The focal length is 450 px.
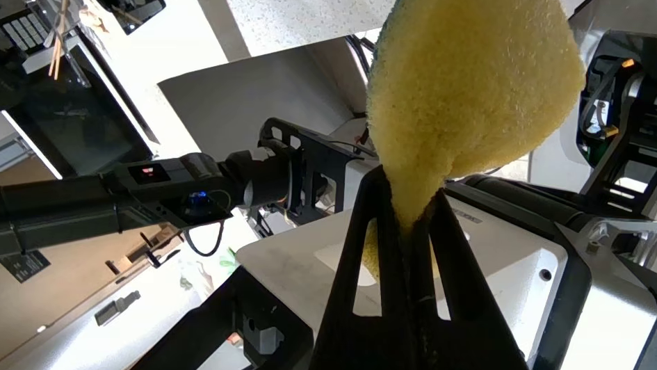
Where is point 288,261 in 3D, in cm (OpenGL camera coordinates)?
(-3.0, -5.9, -34.5)

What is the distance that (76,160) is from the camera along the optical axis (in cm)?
130.0

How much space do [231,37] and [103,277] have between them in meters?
2.948

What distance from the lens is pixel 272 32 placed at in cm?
50.3

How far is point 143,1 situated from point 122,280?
2739mm

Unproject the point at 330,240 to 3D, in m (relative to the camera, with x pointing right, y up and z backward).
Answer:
(0.002, -0.047, -0.377)

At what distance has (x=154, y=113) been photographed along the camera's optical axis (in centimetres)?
128.2

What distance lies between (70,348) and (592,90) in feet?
10.200

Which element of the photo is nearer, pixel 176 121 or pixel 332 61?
pixel 176 121

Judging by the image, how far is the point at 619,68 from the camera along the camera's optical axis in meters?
0.849

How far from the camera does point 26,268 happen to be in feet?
9.192

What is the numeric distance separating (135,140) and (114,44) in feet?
1.176

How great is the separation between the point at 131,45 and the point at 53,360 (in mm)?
2552

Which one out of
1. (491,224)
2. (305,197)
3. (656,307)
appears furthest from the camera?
(305,197)

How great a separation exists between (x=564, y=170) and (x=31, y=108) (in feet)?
4.369

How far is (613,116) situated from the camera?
2.919 feet

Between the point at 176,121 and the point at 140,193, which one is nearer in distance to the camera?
the point at 140,193

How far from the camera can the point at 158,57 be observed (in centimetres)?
88.6

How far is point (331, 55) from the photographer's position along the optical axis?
1.769 metres

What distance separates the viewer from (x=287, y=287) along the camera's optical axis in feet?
1.032

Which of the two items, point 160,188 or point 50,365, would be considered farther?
point 50,365

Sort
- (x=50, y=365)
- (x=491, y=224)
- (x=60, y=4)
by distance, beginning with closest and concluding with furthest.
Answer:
(x=491, y=224) < (x=60, y=4) < (x=50, y=365)

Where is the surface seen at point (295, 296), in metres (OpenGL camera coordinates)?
(-0.022, -0.076, -0.304)
